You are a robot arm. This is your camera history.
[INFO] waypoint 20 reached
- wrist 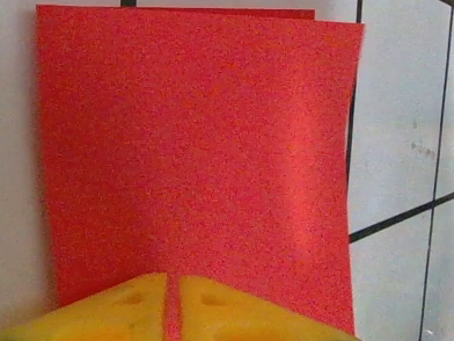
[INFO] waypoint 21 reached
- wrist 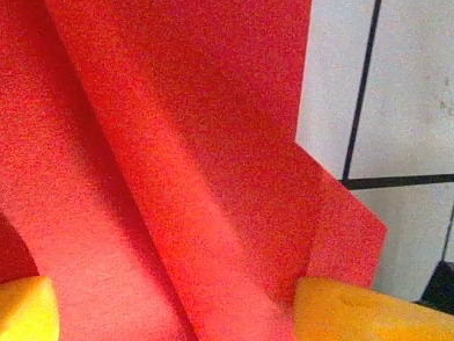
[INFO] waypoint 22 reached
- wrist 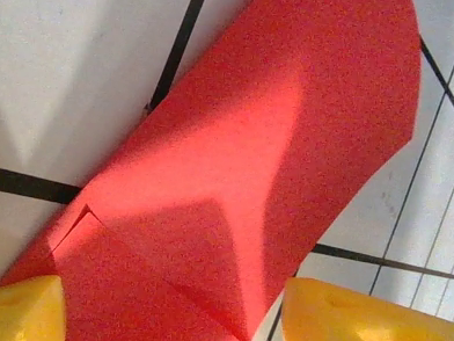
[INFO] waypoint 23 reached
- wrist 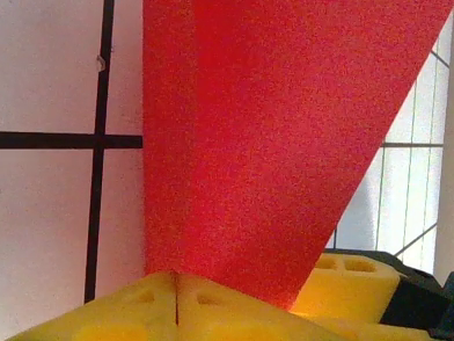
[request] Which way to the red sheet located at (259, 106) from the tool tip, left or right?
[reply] right
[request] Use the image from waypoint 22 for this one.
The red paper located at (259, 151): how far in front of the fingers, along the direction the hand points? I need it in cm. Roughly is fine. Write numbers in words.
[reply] four centimetres
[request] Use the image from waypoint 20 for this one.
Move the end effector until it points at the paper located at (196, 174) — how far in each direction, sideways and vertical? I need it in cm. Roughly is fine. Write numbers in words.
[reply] right by one centimetre, up by two centimetres
